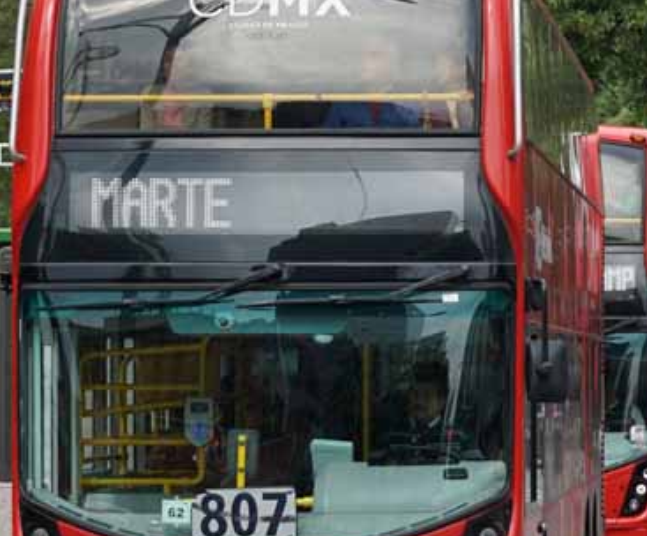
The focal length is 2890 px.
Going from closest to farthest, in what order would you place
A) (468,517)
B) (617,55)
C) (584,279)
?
(468,517), (584,279), (617,55)

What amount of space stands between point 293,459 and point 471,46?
6.64ft

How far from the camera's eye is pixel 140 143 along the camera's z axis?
507 inches

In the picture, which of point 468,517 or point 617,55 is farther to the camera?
point 617,55

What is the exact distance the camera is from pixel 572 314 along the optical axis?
52.9 ft

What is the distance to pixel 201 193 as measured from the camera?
12838 millimetres

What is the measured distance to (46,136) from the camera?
12.9 m

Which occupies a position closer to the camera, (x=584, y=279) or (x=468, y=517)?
(x=468, y=517)

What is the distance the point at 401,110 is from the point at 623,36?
2795 centimetres

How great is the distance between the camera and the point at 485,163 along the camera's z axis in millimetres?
12797

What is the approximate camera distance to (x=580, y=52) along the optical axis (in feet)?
132

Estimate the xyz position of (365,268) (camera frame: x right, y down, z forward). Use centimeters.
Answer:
(19, 0, 1277)

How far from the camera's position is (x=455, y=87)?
42.3 feet

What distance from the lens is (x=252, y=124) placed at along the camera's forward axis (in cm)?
1291

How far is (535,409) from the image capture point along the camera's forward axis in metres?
13.4

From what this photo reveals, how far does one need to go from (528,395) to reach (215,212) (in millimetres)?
1632

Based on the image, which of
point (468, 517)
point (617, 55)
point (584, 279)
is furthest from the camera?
point (617, 55)

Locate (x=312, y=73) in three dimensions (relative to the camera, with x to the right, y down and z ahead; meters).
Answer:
(-0.05, -0.87, 12.97)

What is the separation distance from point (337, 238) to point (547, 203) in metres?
1.91

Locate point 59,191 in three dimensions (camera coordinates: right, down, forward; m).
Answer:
(-1.18, -0.34, 12.88)

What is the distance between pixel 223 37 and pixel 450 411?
6.48 feet

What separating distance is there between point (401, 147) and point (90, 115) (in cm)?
140

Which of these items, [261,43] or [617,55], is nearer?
[261,43]
